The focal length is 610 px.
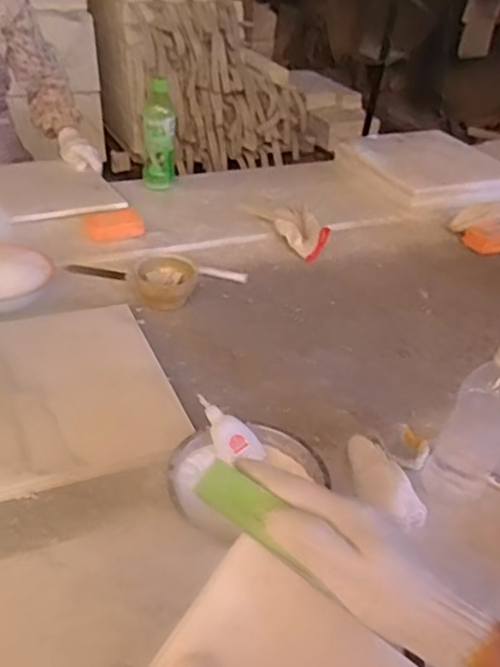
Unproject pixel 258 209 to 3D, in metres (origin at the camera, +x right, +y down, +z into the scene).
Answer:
(0.014, -0.238, 1.214)

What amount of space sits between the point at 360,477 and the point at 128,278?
486 millimetres

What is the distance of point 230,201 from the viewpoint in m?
1.25

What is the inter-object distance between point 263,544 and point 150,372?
17.26 inches

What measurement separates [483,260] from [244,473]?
0.94 m

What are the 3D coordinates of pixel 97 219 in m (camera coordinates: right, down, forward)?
(-0.276, -0.205, 1.104)

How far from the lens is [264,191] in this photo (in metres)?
1.29

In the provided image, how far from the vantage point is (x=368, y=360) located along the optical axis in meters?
0.90

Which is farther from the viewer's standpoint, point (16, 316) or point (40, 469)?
point (16, 316)

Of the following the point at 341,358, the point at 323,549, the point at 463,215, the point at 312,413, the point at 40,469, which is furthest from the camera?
the point at 463,215

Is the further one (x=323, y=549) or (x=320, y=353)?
(x=320, y=353)

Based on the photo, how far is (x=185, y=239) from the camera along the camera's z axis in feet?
3.67

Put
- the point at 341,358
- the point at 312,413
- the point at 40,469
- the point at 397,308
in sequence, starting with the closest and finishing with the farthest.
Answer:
1. the point at 40,469
2. the point at 312,413
3. the point at 341,358
4. the point at 397,308

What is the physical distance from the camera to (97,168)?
1282mm

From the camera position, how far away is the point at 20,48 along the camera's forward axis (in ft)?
4.21

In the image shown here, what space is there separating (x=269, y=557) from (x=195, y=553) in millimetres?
244

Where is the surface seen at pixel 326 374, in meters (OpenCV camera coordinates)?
(0.105, 0.059, 0.857)

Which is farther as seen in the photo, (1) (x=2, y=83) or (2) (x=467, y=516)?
(1) (x=2, y=83)

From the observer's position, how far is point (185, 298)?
92.3 cm

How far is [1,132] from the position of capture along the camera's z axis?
1.32m

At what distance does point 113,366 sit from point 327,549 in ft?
1.60

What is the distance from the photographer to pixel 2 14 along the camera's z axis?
1.21m

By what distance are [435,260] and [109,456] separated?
751mm
